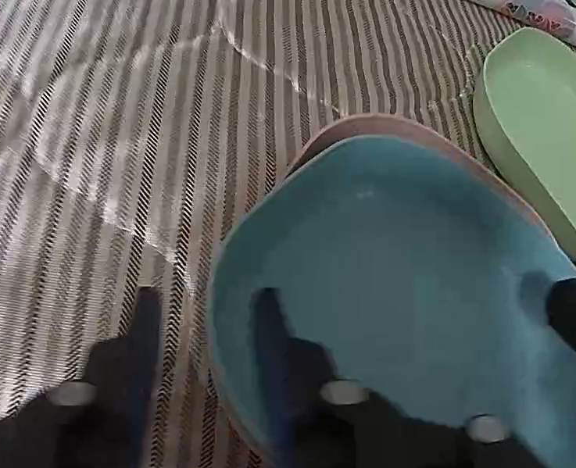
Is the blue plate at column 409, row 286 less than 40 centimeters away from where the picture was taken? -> yes
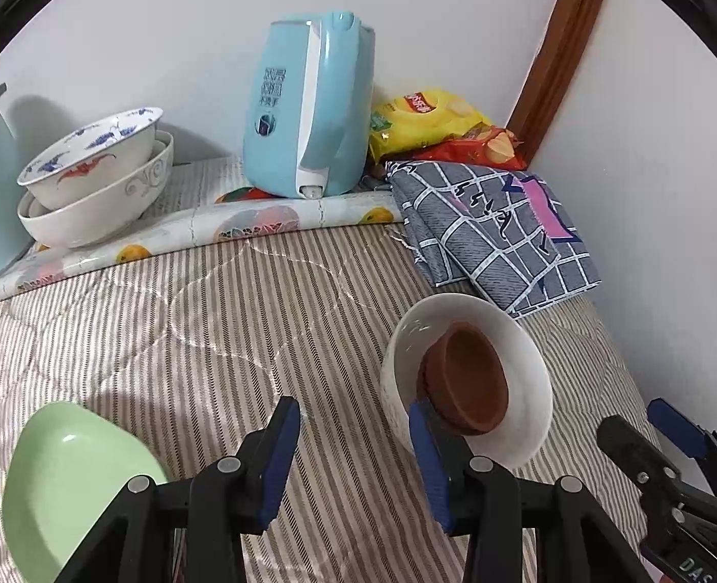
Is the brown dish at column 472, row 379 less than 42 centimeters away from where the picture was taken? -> yes
